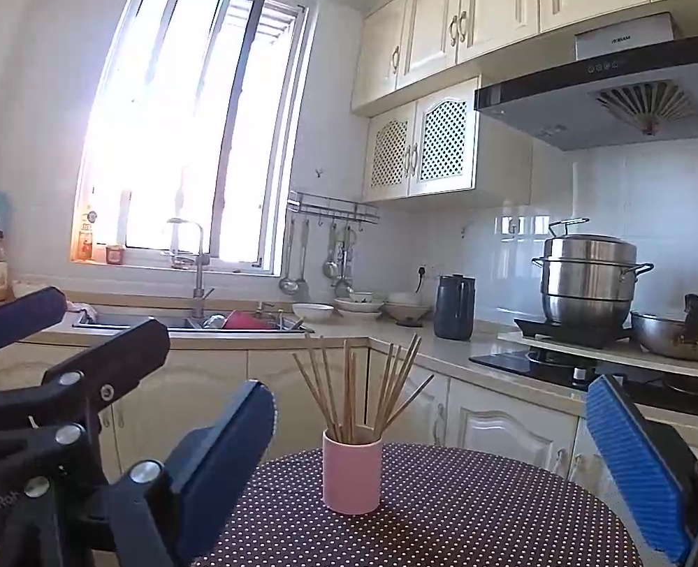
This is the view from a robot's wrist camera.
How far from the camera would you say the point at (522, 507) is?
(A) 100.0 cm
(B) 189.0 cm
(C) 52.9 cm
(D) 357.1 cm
C

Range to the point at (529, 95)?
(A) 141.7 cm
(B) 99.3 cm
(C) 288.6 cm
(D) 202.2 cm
B

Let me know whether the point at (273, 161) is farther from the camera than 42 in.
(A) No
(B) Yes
B

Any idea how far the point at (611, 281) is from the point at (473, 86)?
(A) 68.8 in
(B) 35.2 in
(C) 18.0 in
B

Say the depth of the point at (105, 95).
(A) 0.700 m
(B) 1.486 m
B

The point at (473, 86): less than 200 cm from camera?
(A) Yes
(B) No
A

